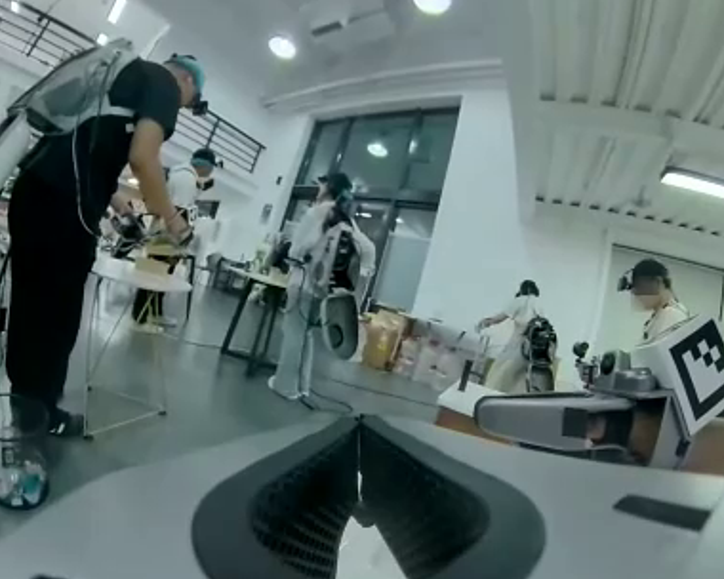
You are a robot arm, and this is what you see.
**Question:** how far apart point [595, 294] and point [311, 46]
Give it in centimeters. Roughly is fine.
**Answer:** roughly 645 centimeters

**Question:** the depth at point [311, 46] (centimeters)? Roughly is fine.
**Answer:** roughly 456 centimeters

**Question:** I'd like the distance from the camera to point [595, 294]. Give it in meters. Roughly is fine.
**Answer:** roughly 2.98 meters

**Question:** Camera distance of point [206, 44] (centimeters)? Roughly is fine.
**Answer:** roughly 456 centimeters

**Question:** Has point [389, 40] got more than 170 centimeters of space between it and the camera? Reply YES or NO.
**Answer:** YES

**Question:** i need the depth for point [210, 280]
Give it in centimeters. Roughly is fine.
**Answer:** roughly 590 centimeters

